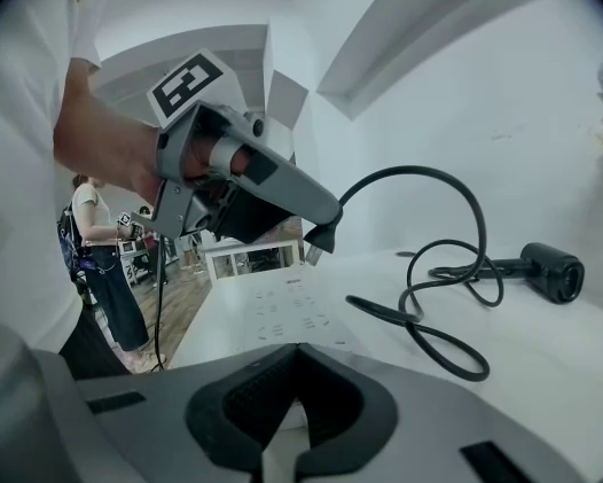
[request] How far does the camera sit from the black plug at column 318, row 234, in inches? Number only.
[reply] 5.5
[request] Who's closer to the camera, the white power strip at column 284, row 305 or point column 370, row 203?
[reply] white power strip at column 284, row 305
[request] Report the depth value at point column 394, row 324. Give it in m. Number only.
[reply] 0.174
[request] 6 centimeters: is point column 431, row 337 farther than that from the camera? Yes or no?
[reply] yes
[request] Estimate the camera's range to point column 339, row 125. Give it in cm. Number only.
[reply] 77.1
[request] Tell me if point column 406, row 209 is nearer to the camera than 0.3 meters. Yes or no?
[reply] no
